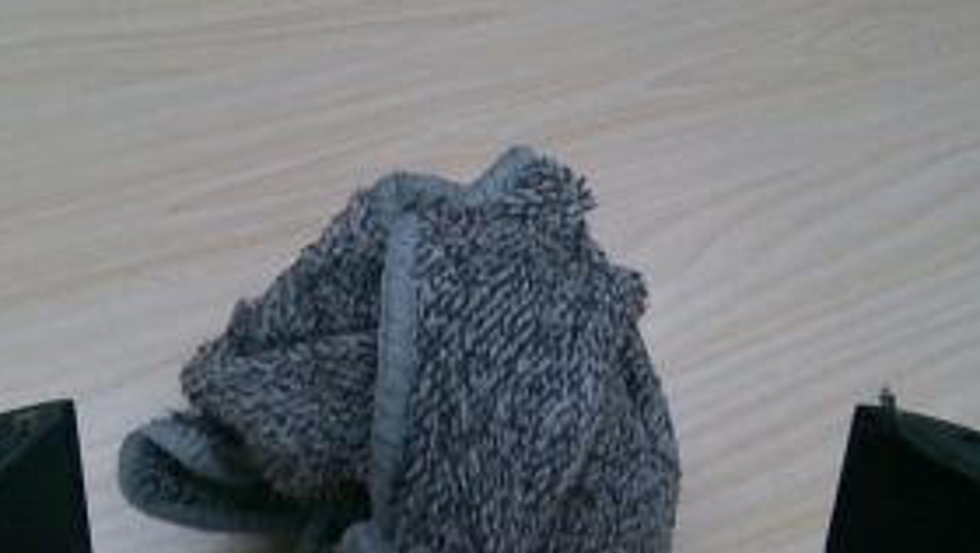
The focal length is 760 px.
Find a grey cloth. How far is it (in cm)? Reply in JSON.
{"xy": [428, 425], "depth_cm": 11.4}
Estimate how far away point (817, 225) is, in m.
0.247
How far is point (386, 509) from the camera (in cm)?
11.7
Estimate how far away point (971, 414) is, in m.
0.212
